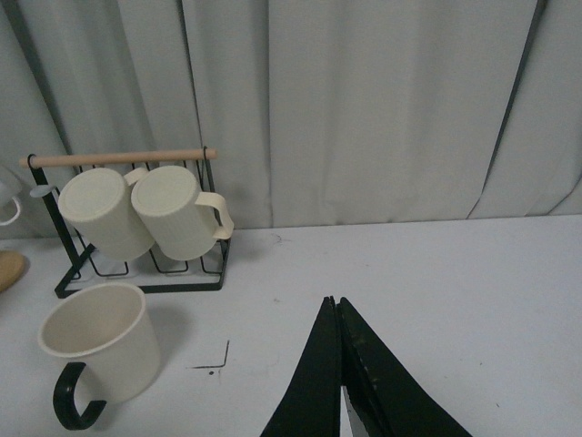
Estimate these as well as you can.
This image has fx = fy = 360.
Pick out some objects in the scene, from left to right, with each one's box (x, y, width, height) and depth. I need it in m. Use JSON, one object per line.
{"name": "gray curtain", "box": [0, 0, 582, 239], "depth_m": 0.482}
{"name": "black metal dish rack", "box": [23, 147, 207, 152], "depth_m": 0.456}
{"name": "white cup", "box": [38, 282, 122, 148], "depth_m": 0.388}
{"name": "white cup", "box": [58, 168, 97, 93], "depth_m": 0.388}
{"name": "white cup", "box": [131, 166, 103, 94], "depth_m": 0.401}

